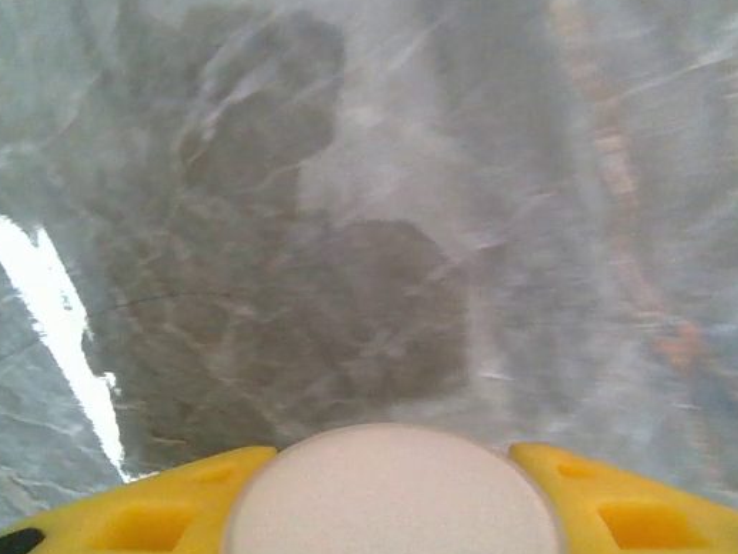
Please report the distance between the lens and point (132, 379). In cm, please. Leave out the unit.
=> 9.2
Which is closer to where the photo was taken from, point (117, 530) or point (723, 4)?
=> point (117, 530)
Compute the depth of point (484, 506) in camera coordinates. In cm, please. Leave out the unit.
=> 6.7
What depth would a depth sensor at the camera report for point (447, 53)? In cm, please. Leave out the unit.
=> 8.7
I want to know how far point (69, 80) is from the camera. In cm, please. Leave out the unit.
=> 7.7
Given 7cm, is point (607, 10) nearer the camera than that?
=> No
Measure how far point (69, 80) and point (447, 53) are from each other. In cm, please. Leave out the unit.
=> 5.5
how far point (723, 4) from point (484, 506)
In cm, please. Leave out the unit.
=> 9.3
